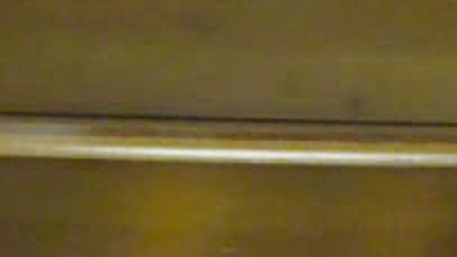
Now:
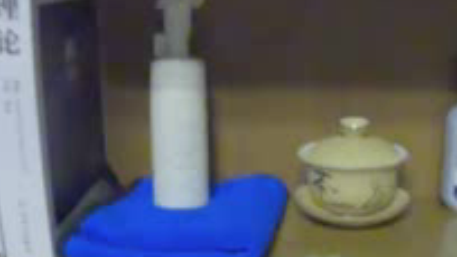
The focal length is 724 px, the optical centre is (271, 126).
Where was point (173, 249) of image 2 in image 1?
out of view
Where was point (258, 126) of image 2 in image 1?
out of view
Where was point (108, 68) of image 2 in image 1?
out of view
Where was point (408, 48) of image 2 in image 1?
out of view
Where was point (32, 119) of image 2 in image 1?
out of view
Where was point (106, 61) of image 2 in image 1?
out of view
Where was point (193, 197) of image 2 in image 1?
out of view
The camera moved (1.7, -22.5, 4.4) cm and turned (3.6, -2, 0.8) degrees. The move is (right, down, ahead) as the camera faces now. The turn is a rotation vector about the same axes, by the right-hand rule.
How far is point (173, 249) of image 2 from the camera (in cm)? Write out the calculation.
In image 1: out of view, so can't triangulate
Depth by eye ≈ 48.5 cm
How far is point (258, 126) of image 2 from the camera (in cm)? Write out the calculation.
In image 1: out of view, so can't triangulate
Depth by eye ≈ 60.3 cm
